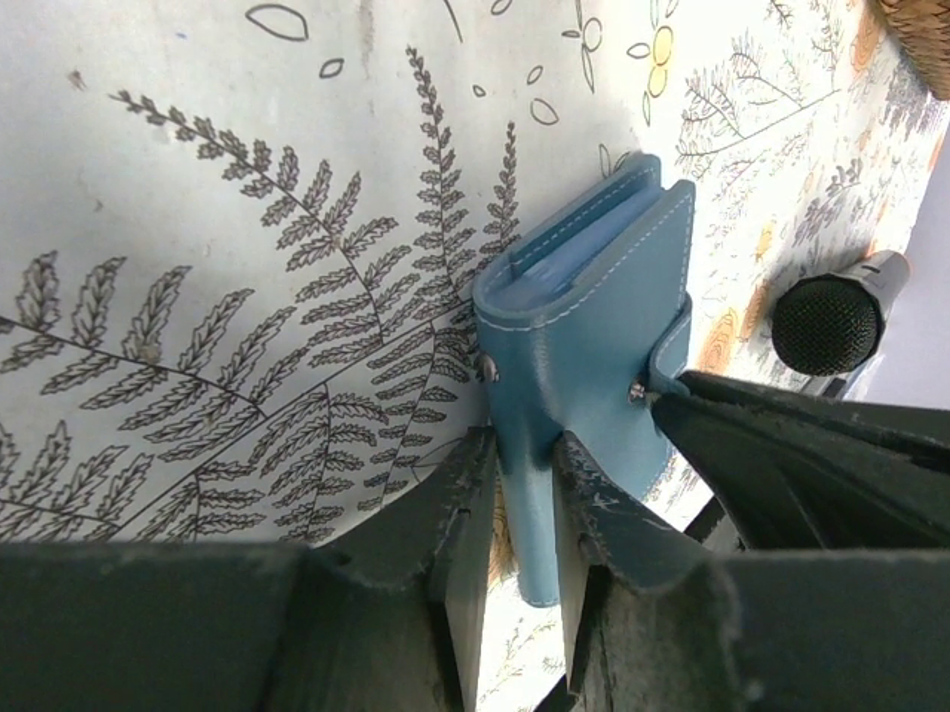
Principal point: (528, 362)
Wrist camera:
Query: Give the black microphone's coordinates in the camera frame, in centimeters, with axes x right, y down, z forward.
Result: 13.6, -2.2, 28.8
